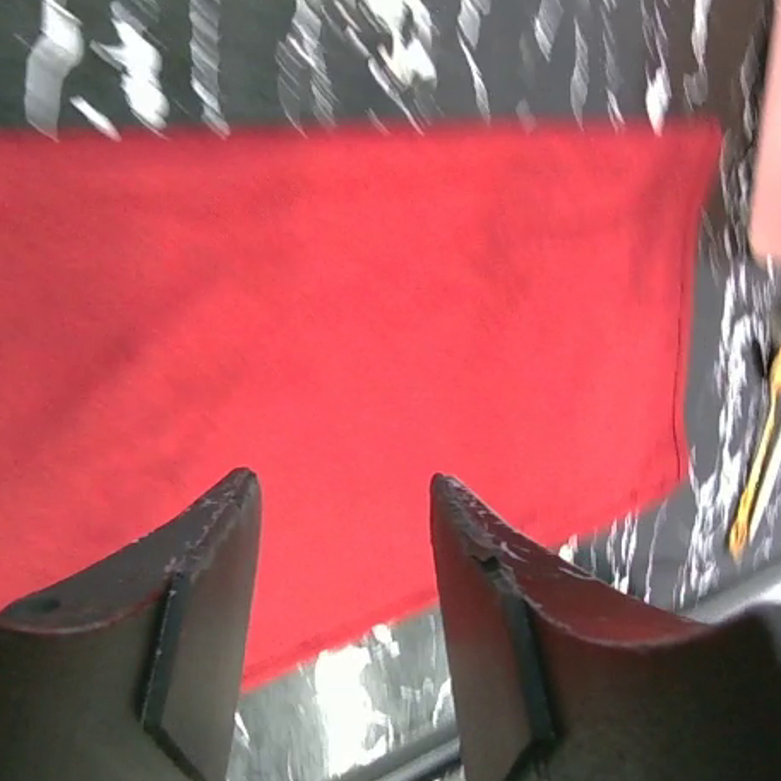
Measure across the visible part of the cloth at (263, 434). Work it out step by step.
Real size ≈ 24.4 cm
Edge pixels: (259, 134), (268, 677)
Apparent size = √((268 - 259)² + (677 - 134)²) = 543 px
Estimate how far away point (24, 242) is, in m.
0.226
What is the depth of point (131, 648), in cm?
6.4
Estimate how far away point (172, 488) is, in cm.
27.5
